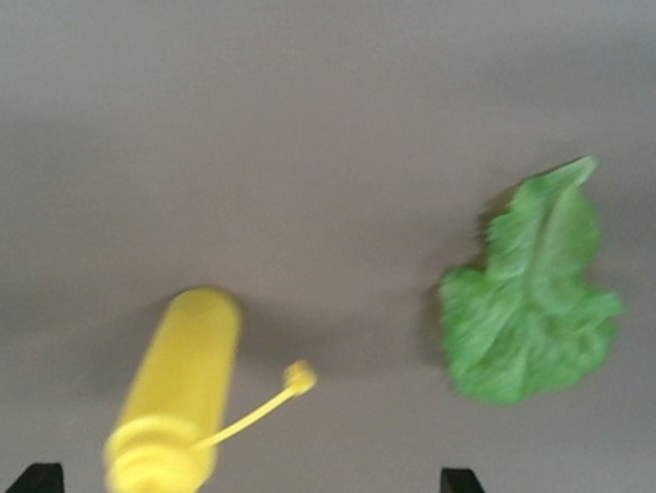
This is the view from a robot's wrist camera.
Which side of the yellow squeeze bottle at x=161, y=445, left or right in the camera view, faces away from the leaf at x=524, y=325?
left
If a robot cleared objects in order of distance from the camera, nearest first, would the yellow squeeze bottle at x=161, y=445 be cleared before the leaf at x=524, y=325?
yes
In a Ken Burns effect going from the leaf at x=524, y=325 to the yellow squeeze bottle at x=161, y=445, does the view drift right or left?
left
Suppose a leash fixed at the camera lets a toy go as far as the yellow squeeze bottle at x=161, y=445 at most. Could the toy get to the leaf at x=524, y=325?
no
